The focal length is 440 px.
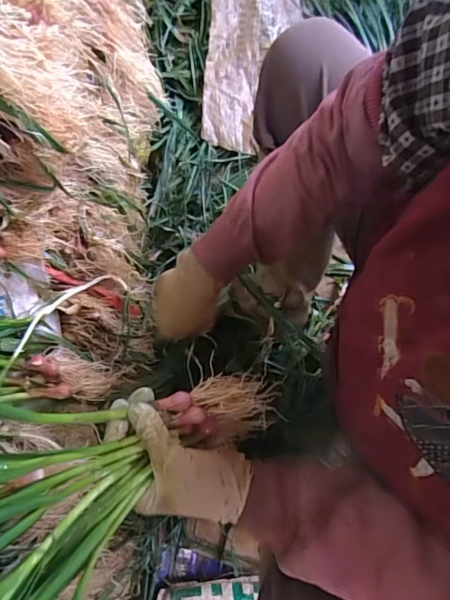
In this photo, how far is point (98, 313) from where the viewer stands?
56.2 centimetres

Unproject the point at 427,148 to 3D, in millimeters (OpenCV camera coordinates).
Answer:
(121, -92, 296)

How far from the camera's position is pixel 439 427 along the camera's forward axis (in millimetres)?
241

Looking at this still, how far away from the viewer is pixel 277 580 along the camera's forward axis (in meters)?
0.399

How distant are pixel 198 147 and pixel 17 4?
0.446m

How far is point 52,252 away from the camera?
0.514 meters

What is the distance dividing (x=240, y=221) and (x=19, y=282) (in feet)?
0.934

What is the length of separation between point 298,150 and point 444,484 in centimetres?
27.6

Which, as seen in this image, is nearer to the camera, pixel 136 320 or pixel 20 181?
pixel 20 181

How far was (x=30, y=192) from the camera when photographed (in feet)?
1.547

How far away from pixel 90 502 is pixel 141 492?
0.038 m

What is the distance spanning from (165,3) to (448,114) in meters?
0.846

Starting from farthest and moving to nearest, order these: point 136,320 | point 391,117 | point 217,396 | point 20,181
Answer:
point 136,320 → point 20,181 → point 217,396 → point 391,117

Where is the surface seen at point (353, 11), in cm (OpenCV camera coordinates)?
(24.5, -57.8, 96.2)

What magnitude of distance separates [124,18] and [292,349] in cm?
57.8

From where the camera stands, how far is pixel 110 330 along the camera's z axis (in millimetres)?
596

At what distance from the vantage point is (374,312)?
0.312m

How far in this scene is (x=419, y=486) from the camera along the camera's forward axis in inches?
11.24

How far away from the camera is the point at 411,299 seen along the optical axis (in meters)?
0.280

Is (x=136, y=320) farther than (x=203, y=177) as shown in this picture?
No

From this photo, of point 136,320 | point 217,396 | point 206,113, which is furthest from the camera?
point 206,113

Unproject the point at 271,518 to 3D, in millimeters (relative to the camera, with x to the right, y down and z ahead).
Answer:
(31, 167, 327)
